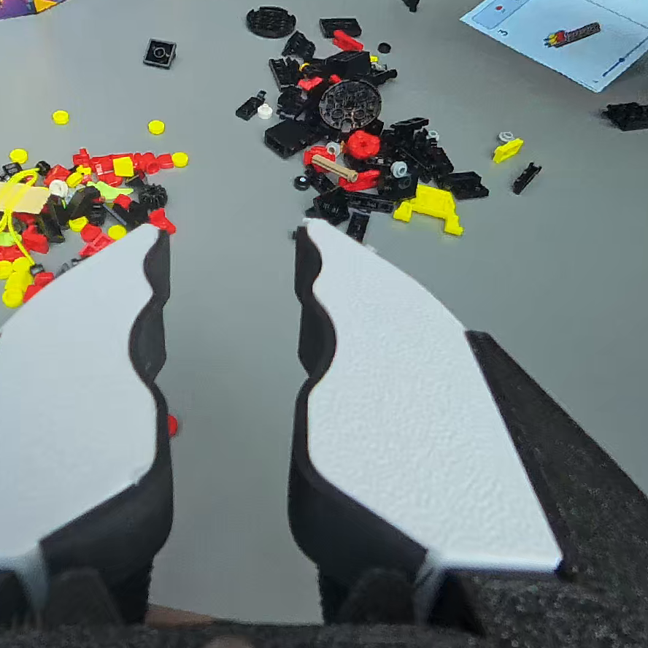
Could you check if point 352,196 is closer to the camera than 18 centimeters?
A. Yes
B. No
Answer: B
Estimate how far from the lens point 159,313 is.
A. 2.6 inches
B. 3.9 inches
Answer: B
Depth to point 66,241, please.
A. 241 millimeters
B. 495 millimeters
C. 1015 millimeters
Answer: A
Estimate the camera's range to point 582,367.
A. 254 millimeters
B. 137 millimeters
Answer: A
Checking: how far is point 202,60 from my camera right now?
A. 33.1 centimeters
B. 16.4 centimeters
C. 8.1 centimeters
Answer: A
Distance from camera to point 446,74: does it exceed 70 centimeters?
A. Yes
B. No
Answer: B
